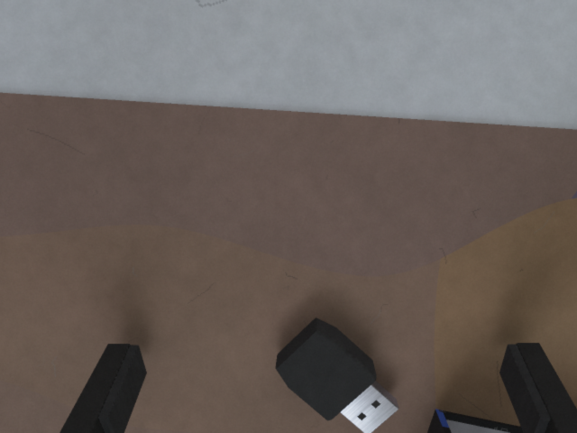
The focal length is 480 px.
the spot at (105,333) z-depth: 132 millimeters.
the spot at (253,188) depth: 121 millimeters.
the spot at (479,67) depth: 112 millimeters.
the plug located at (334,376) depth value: 122 millimeters.
